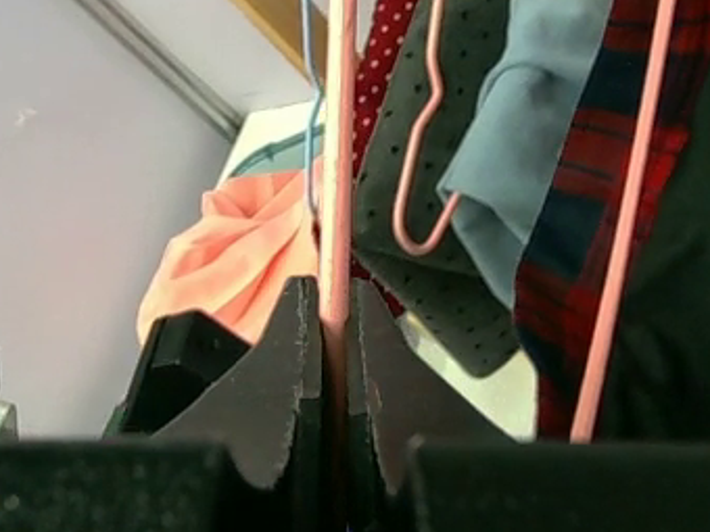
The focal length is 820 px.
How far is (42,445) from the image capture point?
35 mm

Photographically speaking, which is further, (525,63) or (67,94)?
(67,94)

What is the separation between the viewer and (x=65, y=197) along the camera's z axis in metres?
1.027

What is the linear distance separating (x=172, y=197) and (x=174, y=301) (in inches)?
12.38

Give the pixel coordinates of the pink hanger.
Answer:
[337,53]

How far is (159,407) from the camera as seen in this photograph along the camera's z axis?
0.807ft

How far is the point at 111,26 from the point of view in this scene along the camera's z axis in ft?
3.510

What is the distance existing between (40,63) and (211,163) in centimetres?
30.4

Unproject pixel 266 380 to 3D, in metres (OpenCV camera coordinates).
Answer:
(-0.010, 0.013, 0.097)

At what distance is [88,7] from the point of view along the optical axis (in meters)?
1.045

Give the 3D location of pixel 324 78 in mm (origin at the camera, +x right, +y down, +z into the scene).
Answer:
(-24, -147, 632)

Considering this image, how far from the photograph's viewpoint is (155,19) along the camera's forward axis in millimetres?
1078

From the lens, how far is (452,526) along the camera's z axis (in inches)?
1.30

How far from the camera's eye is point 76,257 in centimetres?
103.9

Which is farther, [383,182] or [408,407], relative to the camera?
[383,182]

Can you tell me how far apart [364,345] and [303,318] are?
0.016 meters

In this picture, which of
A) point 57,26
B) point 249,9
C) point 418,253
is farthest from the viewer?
point 57,26

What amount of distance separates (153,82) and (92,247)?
0.831 ft
